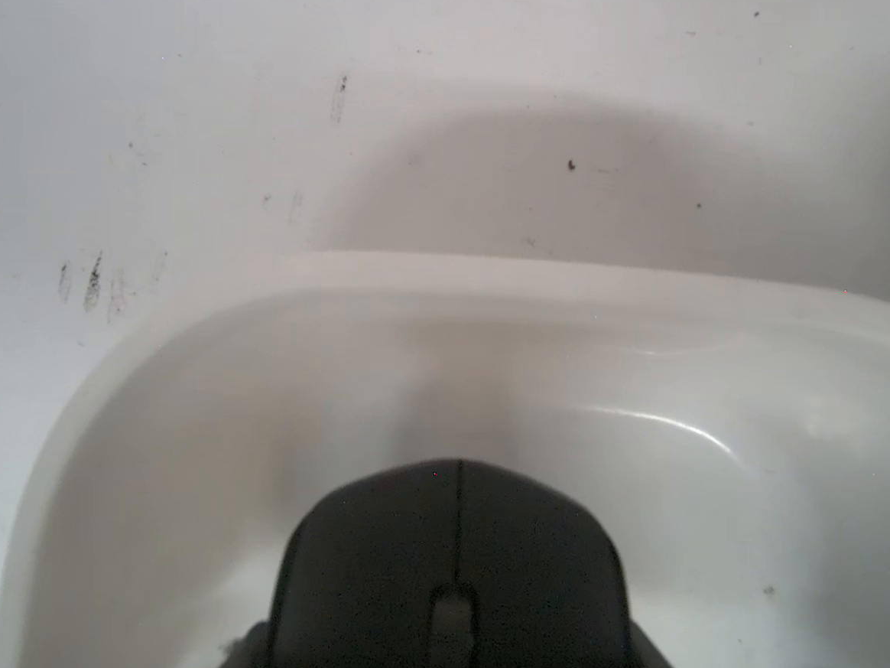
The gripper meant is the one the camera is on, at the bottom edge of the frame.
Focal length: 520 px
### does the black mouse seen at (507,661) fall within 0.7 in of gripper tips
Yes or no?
no

